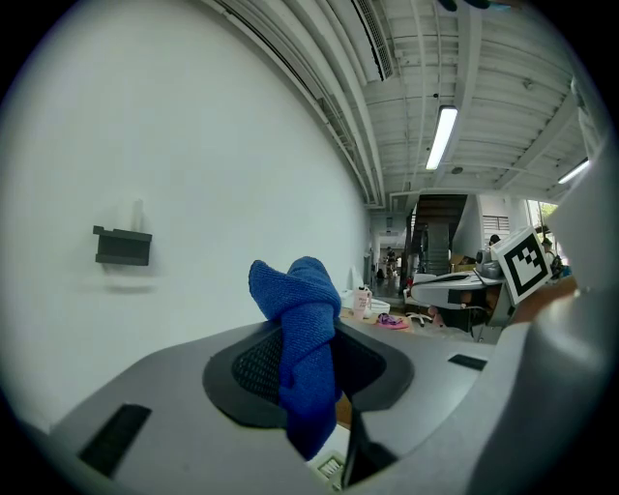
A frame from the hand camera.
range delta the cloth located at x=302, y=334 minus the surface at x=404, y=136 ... -4.8 feet.
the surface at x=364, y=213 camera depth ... 10.4 feet.
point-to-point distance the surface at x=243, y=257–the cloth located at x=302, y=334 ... 2.0 feet.
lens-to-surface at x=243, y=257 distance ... 2.0 feet.
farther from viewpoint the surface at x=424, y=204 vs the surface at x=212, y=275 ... The surface at x=424, y=204.
